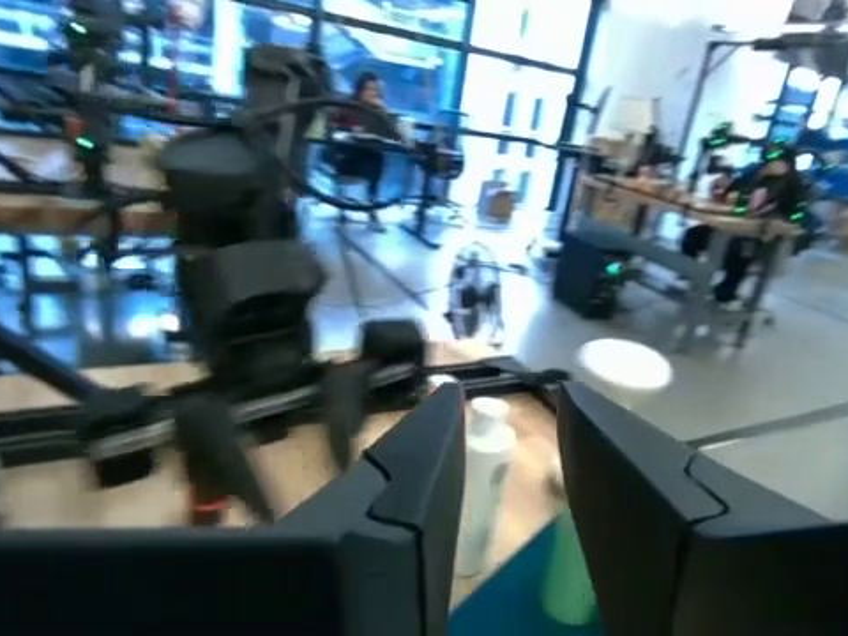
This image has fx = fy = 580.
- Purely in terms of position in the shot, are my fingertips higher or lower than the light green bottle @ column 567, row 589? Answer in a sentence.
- In the shot, the fingertips appear higher than the light green bottle @ column 567, row 589.
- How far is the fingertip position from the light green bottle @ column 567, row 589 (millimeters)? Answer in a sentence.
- The Euclidean distance from the gripper fingertips to the light green bottle @ column 567, row 589 is 420 millimeters.
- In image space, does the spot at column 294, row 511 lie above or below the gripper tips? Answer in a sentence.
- In the photo, the spot at column 294, row 511 is below the gripper tips.
